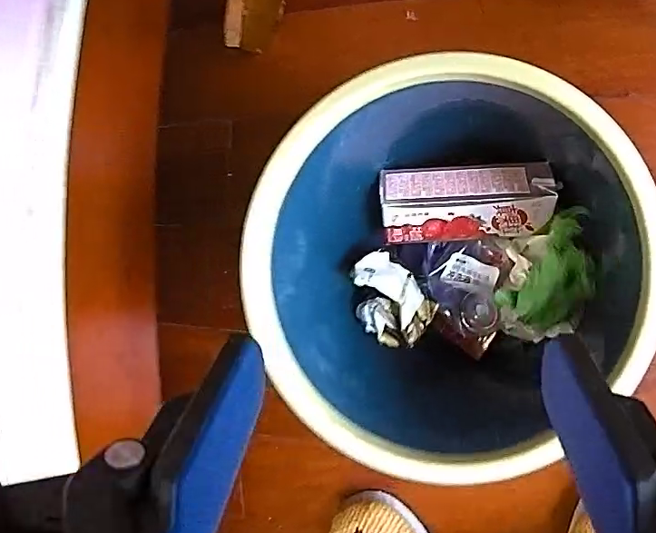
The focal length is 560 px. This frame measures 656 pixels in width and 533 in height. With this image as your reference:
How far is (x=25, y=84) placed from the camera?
308 millimetres

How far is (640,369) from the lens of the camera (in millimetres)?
254

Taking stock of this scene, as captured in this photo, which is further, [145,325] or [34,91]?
[145,325]

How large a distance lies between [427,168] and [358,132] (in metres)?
0.095

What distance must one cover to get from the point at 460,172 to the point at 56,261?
303 millimetres

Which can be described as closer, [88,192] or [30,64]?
[30,64]

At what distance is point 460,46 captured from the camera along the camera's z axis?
1.669ft

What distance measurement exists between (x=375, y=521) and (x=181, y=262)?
35.7cm

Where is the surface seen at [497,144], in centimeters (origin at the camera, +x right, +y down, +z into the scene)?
(12.9, -9.2, 40.3)

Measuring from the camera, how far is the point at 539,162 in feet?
1.307

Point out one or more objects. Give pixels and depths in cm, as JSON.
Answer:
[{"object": "carton", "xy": [469, 199], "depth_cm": 40.7}, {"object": "green wad", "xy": [551, 272], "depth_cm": 41.1}]

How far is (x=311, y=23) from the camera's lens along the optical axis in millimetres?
560

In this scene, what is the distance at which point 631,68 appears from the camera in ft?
1.485

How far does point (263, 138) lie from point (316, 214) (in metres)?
0.239

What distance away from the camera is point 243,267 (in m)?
0.329

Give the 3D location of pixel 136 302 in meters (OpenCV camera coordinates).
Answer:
(-0.165, 0.034, 0.460)

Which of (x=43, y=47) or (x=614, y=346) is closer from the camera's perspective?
(x=614, y=346)

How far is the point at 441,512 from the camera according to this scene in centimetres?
55.5
